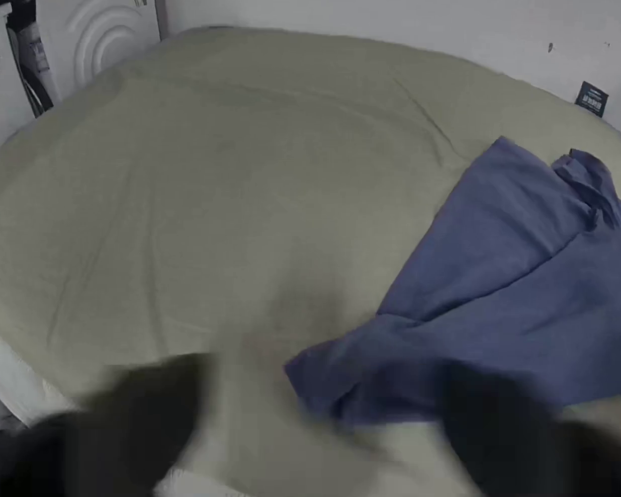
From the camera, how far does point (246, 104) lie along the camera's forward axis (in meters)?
0.380

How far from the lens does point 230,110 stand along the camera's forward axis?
36.8cm

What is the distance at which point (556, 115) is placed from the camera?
1.749ft

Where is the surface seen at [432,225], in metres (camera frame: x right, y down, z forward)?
(0.110, -0.020, 0.242)

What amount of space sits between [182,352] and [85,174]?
0.294 m

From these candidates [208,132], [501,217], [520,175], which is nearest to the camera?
[501,217]

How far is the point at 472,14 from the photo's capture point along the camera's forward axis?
0.677 meters

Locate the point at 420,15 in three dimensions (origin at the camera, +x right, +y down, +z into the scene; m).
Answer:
(0.386, -0.834, 0.743)

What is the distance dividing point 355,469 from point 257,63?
66.2 centimetres

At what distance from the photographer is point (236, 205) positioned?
257 millimetres

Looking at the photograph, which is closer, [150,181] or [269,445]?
[269,445]

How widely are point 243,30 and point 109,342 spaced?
108.1cm

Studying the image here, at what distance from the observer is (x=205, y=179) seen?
0.914 ft

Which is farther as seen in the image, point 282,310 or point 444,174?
point 444,174

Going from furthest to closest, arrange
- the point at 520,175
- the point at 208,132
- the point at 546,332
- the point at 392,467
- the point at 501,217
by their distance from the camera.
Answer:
the point at 208,132, the point at 520,175, the point at 501,217, the point at 546,332, the point at 392,467

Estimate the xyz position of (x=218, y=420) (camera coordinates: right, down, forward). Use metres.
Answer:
(-0.058, 0.107, 0.152)

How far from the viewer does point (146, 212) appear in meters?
0.254

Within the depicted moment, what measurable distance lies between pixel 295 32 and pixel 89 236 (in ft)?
3.096

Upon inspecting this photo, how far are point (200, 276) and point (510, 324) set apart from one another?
0.236 meters

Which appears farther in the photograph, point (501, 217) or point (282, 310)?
point (501, 217)

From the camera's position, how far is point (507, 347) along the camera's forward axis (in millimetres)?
158

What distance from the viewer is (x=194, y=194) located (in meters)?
0.266

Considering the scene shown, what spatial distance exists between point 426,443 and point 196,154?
1.149 ft
